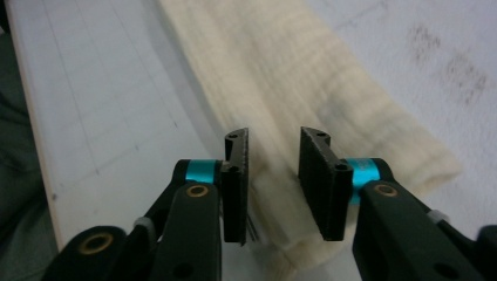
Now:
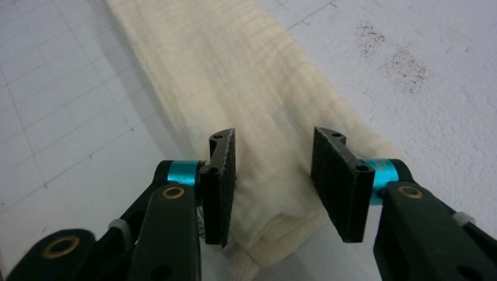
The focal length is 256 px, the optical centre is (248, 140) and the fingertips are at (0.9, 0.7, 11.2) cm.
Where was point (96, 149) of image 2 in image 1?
[142, 141]
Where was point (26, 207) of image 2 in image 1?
[80, 190]
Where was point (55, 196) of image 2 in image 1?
[105, 182]
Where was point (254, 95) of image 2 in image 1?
[298, 92]
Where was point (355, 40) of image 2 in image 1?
[407, 44]
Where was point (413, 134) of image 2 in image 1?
[466, 148]
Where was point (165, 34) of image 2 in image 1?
[215, 36]
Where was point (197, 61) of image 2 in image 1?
[244, 63]
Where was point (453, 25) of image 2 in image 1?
out of view
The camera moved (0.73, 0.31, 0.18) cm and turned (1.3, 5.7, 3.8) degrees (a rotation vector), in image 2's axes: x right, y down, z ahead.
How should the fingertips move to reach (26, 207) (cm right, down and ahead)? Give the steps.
Match in image 1: (80, 190)
Lens distortion: small
With the camera's turn undone = (80, 190) rotated by (-1.3, -5.7, -3.8) degrees = (44, 213)
Parallax in x = 44 - 26 = 18 px
Pixels from centre = 44 - 248 = -204 px
Depth = (focal length * move right - pixels from centre * move ahead) / parallax = (256 * 0.73 - (-204) * 0.18) / 18 = (186.88 - (-36.72)) / 18 = 223.6 / 18 = 12.4 cm
Right of the camera: about -10.9 cm
Down from the camera: about 3.3 cm
Offset = (right, down, depth) - fingertips = (-10.9, 3.3, 12.4) - (0.9, 0.7, 11.2) = (-11.8, 2.6, 1.2) cm
Between the fingers? no
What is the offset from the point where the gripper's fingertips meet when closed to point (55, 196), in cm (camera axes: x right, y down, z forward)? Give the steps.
Match in image 1: (105, 182)
Lens distortion: small, but the parallax is too slight for a reliable depth
Estimated depth: about 11.9 cm
Right of the camera = (x - centre x) * depth / focal length = (55 - 248) * 11.9 / 256 = -9.0 cm
Down from the camera = (y - centre y) * depth / focal length = (196 - 140) * 11.9 / 256 = 2.6 cm
Offset = (right, down, depth) - fingertips = (-9.0, 2.6, 11.9) - (0.9, 0.7, 11.2) = (-9.9, 1.9, 0.7) cm
Between the fingers? no
